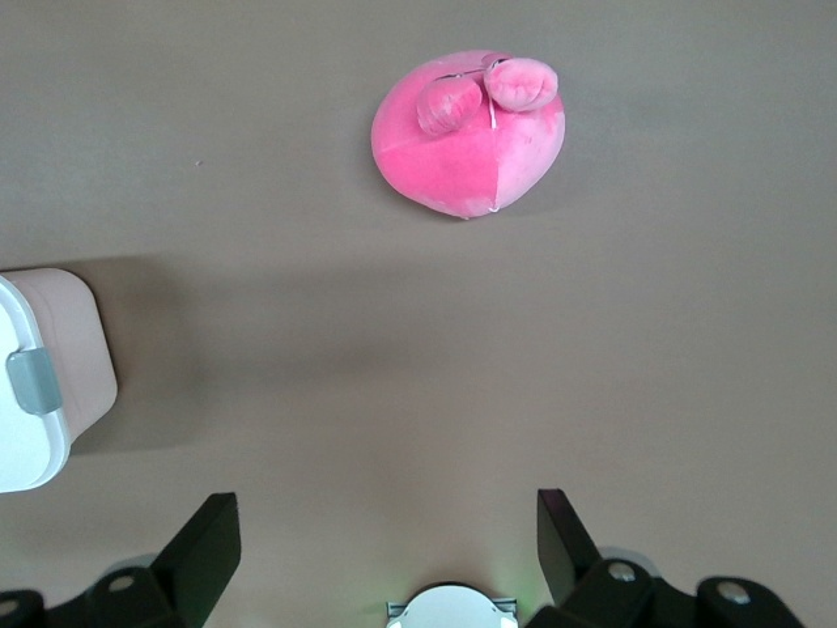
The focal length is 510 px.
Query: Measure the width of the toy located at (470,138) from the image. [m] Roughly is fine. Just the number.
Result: 0.18
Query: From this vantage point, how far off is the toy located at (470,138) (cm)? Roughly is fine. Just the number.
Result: 42
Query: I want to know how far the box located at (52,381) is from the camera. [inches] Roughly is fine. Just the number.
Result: 20
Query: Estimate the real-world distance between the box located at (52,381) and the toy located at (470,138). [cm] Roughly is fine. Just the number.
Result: 47
